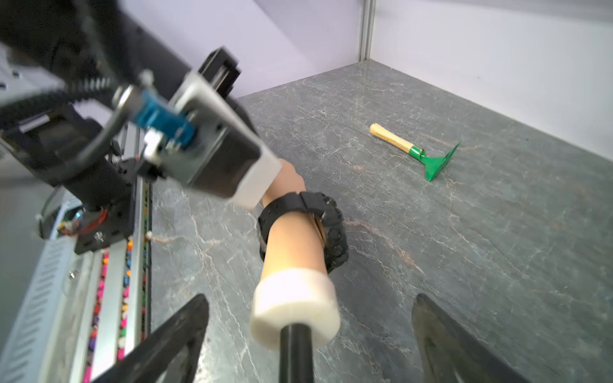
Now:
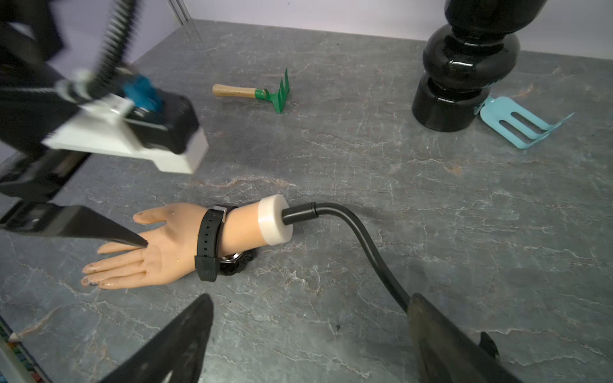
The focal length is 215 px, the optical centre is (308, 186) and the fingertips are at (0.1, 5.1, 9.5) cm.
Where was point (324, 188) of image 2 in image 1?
[460, 301]
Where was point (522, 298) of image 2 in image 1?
out of view
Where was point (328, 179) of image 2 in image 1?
[469, 293]
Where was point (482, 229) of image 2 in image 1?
out of view
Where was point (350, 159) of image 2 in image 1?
[510, 287]
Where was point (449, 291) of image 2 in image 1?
out of view
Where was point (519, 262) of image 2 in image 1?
out of view
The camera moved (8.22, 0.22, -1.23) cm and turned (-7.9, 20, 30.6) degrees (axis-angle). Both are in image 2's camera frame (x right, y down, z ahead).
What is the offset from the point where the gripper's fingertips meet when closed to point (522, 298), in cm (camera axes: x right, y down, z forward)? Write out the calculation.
Match in image 1: out of view, so can't triangulate
Estimated depth ≈ 21.4 cm
Right of the camera ≈ 21.4 cm
Down from the camera ≈ 10.5 cm
From the fingertips = (right, down, depth) - fingertips = (21.4, 10.5, 21.4) - (0.1, 5.1, 9.5) = (21.3, 5.4, 11.9) cm
Would the fingertips close on that exact spot? no
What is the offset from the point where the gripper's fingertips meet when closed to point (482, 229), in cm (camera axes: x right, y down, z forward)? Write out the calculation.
Match in image 1: out of view, so can't triangulate
Estimated depth ≈ 25.2 cm
Right of the camera ≈ 20.5 cm
Down from the camera ≈ 4.7 cm
From the fingertips = (right, down, depth) - fingertips = (20.5, 4.7, 25.2) - (0.1, 5.1, 9.5) = (20.4, -0.4, 15.7) cm
Would the fingertips close on that exact spot? no
